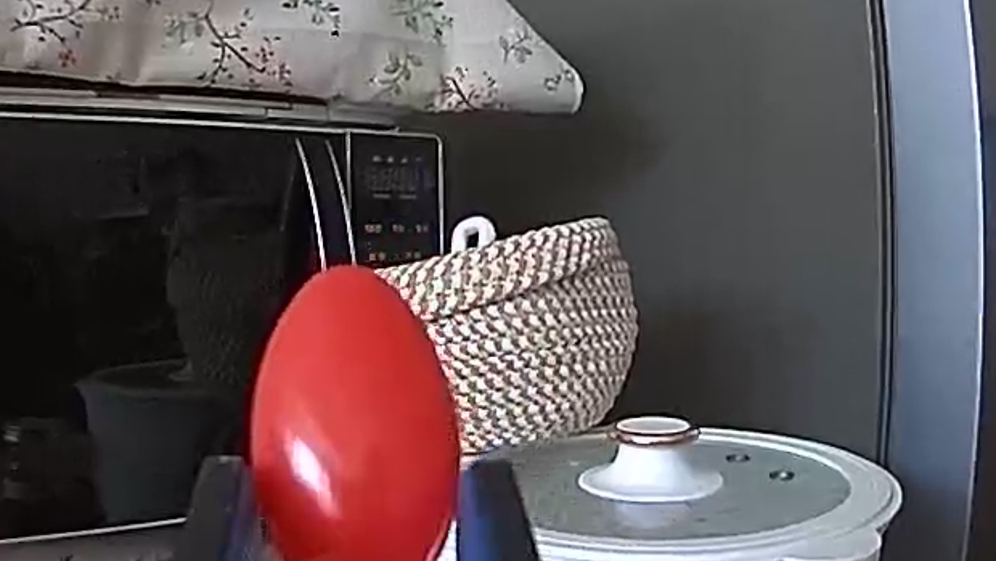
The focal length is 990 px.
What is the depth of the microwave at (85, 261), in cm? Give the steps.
Actual size ≈ 25.7 cm
Edges: (72, 92), (108, 531)
Size in pixels = √((108 - 72)² + (531 - 92)²) = 440 px
Distance from the camera = focal length · actual size / size in pixels = 990 · 25.7 / 440 = 57.8 cm
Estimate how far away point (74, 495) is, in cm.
54.6
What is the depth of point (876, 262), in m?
0.581
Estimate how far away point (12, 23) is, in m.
0.498
